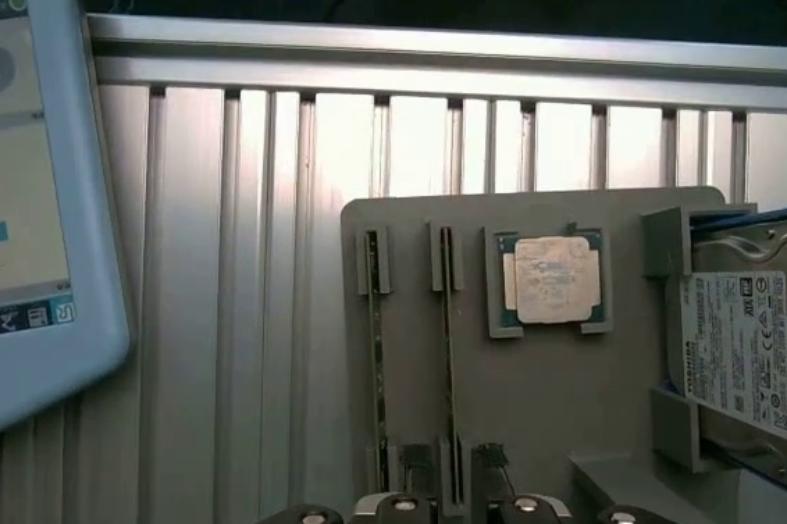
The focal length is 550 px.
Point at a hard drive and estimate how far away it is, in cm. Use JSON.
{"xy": [752, 355], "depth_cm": 21.5}
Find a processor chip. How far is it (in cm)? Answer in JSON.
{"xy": [555, 280], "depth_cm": 27.6}
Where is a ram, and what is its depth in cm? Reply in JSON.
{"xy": [449, 355], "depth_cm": 26.2}
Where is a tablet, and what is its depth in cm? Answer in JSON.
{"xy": [31, 173], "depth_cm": 25.6}
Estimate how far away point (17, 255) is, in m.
0.25
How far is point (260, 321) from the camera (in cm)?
29.2
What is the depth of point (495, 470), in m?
0.14
